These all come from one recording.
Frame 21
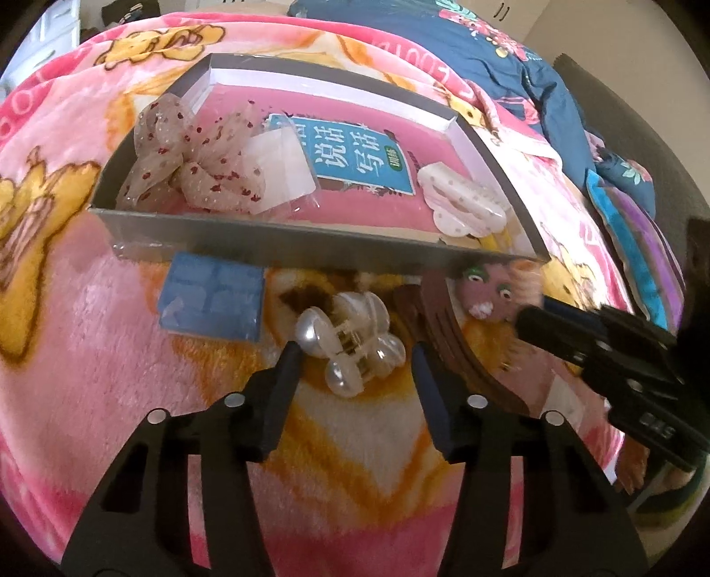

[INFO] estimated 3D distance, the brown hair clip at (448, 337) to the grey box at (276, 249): 4 in
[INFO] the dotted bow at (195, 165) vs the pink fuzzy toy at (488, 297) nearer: the dotted bow
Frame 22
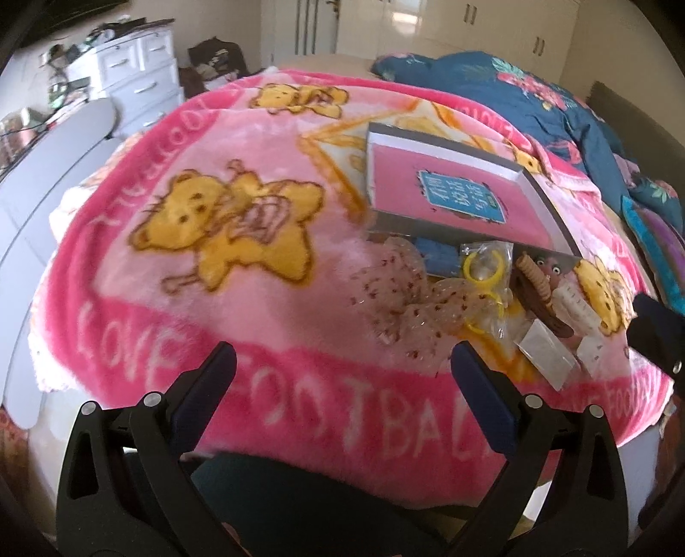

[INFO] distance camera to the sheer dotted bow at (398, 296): 8 in
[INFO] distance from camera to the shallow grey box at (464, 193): 13 in
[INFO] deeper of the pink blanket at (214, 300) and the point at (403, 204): the point at (403, 204)
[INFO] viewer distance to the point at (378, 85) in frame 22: 23 in
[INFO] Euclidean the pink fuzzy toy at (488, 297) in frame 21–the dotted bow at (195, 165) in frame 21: 7 in
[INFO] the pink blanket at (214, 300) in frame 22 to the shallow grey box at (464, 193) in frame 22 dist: 13 in
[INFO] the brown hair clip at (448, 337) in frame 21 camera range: 6 in
